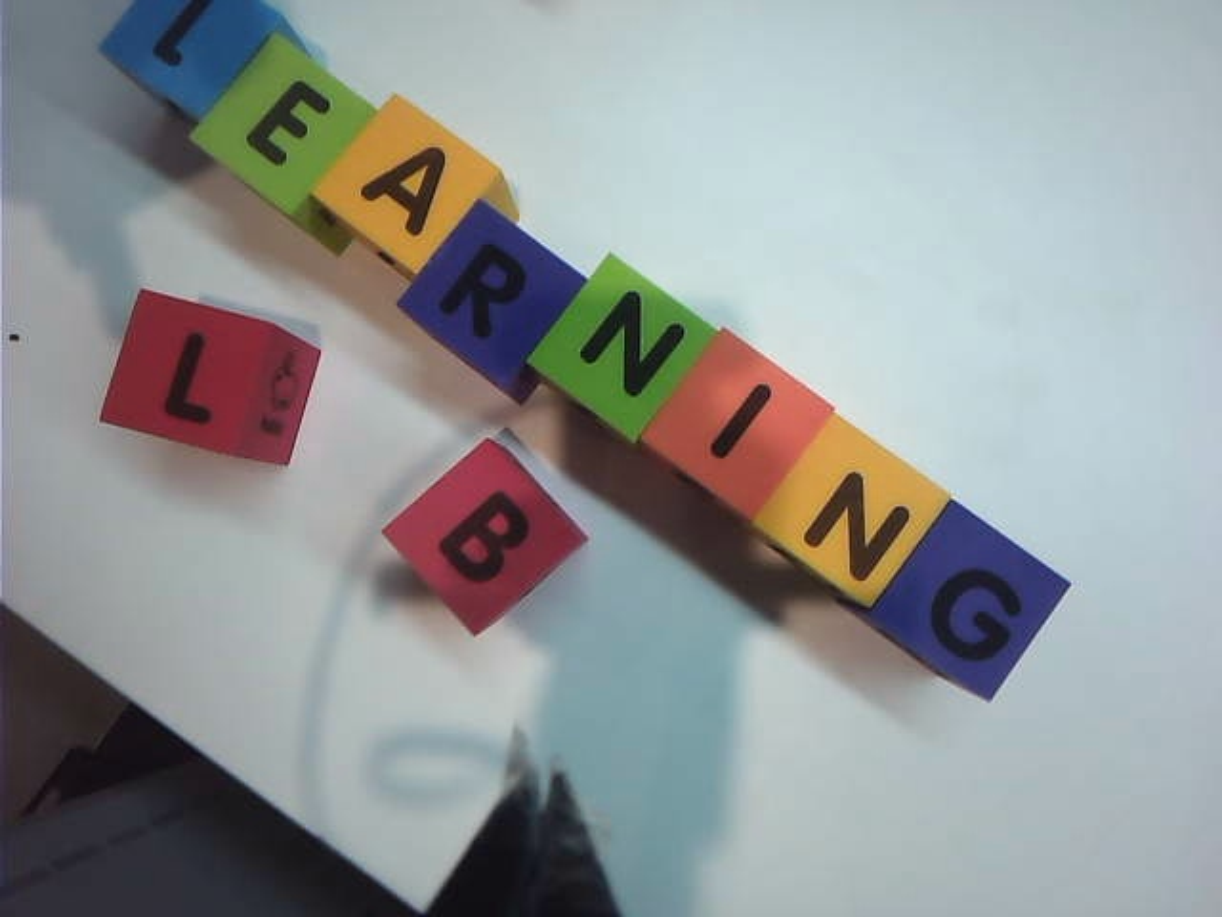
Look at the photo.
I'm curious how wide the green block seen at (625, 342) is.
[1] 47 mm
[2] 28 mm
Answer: 1
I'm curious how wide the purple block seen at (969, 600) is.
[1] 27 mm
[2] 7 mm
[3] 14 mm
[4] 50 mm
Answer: 4
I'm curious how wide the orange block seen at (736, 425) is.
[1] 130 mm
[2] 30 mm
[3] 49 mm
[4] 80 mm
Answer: 3
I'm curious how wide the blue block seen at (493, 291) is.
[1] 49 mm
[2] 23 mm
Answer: 1
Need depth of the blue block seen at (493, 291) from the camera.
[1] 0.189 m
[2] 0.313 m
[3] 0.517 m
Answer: 2
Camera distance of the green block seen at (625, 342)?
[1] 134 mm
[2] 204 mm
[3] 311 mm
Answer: 3
